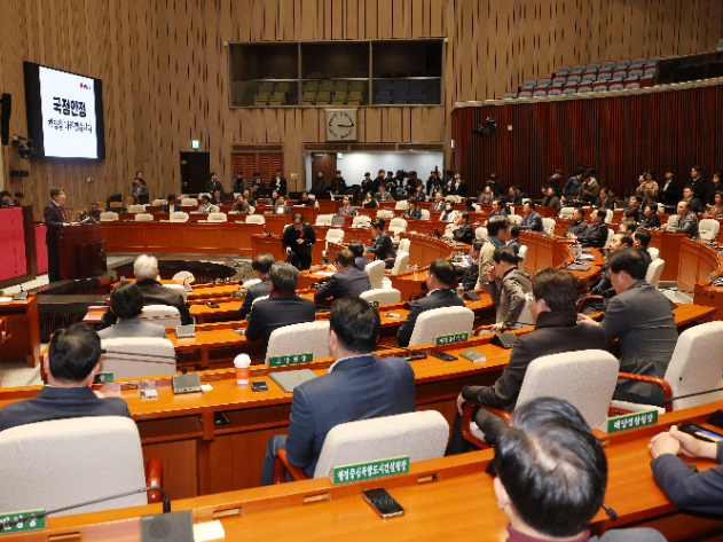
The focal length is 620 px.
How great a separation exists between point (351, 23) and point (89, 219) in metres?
10.8

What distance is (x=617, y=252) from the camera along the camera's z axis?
3.57 meters

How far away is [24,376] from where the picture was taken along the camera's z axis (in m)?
5.38

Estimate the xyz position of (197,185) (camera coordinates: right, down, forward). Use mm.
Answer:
(-4902, -2570, 18456)

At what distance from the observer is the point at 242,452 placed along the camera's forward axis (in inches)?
115

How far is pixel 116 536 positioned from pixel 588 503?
114cm

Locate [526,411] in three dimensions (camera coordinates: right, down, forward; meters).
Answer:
(0.34, 0.29, 1.27)

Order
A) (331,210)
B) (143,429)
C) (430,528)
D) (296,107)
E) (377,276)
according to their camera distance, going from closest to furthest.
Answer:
(430,528) → (143,429) → (377,276) → (331,210) → (296,107)

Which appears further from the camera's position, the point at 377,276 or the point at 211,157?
the point at 211,157

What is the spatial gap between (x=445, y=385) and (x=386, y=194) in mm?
12615

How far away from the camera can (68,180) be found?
1362 cm

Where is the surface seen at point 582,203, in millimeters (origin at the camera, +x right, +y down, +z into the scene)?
(4221, -1290, 11896)

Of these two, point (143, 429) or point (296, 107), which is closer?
point (143, 429)

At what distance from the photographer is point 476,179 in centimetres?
1680

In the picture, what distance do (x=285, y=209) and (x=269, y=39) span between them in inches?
274

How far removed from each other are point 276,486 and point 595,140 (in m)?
14.1

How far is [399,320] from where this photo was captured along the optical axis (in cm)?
442

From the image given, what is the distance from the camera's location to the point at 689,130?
12.2 metres

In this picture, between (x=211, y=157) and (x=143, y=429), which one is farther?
(x=211, y=157)

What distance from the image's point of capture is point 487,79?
58.2 feet

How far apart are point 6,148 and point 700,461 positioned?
492 inches

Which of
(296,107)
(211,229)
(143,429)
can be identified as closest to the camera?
(143,429)

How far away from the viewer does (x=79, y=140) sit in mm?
13839
